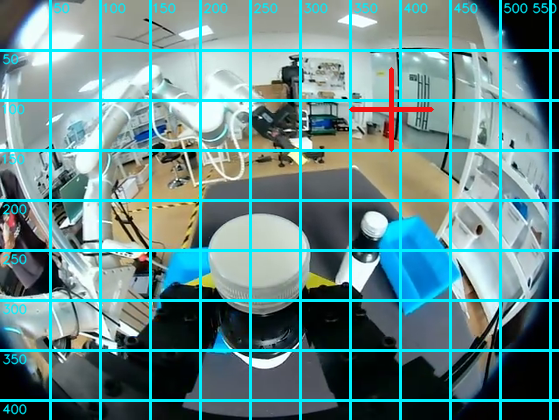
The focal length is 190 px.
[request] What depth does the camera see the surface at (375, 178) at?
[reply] The distance from the camera to the surface at (375, 178) comes out to 212 centimetres.
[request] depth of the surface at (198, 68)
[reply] The distance between the lens and the surface at (198, 68) is 308 centimetres.
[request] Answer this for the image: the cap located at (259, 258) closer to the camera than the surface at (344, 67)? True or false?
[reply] true
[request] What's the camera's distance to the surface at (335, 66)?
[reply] Measured from the camera, the surface at (335, 66) is 336 centimetres away.
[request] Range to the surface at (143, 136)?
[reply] The surface at (143, 136) has a depth from the camera of 326 centimetres.
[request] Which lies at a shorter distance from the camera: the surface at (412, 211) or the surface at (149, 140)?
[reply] Of the surface at (412, 211) and the surface at (149, 140), the shallower in depth is the surface at (412, 211).
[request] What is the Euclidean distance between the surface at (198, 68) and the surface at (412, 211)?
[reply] The actual distance between the surface at (198, 68) and the surface at (412, 211) is close to 466 centimetres.
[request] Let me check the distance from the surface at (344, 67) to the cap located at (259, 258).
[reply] From the surface at (344, 67) to the cap located at (259, 258) it is 511 centimetres.
